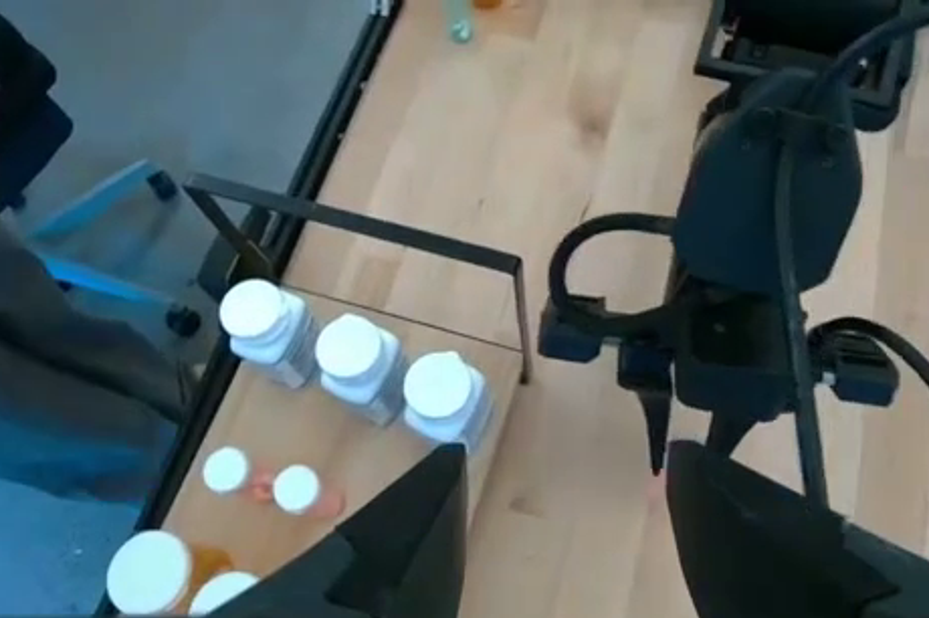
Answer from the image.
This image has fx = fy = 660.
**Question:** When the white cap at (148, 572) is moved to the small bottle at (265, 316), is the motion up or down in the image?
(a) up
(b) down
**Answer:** a

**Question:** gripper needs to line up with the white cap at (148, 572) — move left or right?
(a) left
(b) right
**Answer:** a

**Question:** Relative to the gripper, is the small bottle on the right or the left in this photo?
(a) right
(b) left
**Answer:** b

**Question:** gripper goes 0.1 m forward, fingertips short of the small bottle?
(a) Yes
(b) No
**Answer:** a

